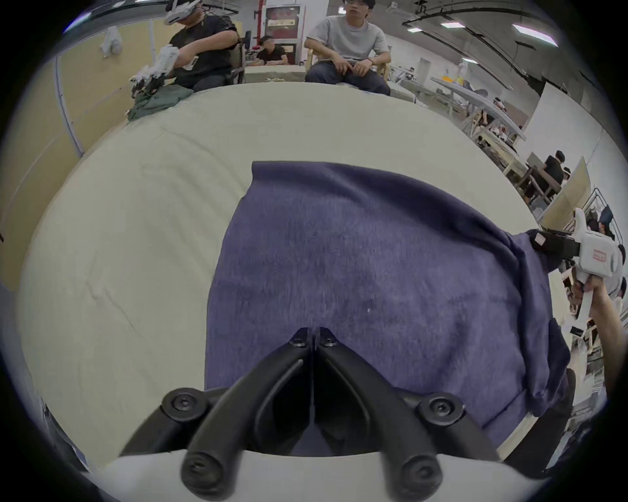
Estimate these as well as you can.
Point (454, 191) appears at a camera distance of 25.4 centimeters.
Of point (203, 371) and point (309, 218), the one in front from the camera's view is point (203, 371).
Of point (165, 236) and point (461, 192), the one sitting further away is point (461, 192).
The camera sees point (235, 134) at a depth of 27.1 centimeters.
